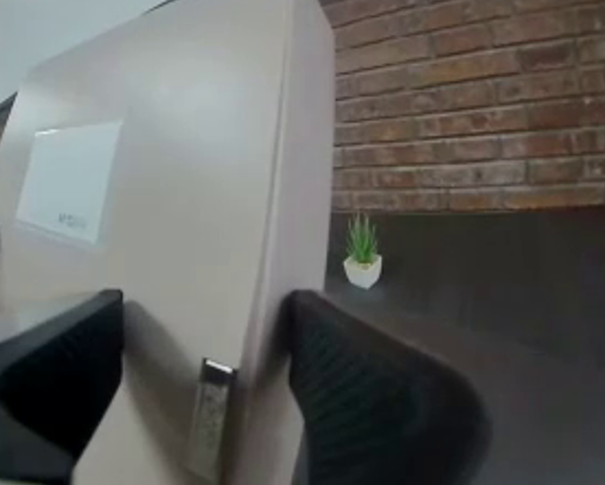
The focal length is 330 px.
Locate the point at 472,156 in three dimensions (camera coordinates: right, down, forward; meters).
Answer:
(0.386, -0.168, 0.726)

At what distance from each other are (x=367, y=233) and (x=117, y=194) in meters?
0.535

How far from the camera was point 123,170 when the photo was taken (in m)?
0.105

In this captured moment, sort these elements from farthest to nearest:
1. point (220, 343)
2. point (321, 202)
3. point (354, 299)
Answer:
point (354, 299) → point (321, 202) → point (220, 343)

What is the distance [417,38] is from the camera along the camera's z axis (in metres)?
0.635

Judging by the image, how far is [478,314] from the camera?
52.8cm

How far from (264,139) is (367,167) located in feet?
2.576

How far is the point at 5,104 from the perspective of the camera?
147.7 centimetres

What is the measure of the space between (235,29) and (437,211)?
2.665 feet

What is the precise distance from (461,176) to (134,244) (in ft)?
2.600

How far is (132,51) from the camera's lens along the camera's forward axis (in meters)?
0.105

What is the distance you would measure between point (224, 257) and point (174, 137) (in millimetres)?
44

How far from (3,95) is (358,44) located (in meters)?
2.148

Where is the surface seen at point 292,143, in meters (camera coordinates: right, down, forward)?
(-0.002, -0.029, 0.097)

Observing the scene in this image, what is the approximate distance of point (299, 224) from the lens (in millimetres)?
105

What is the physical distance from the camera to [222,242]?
95mm

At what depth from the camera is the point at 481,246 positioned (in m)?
0.670

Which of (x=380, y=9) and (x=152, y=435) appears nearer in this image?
(x=152, y=435)

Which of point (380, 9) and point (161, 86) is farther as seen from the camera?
point (380, 9)

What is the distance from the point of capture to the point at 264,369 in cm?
9.5

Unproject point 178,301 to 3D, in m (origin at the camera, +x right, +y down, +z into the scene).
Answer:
(-0.036, 0.019, 0.098)

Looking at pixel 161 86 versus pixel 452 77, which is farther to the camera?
pixel 452 77

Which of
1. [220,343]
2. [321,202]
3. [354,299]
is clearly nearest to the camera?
[220,343]
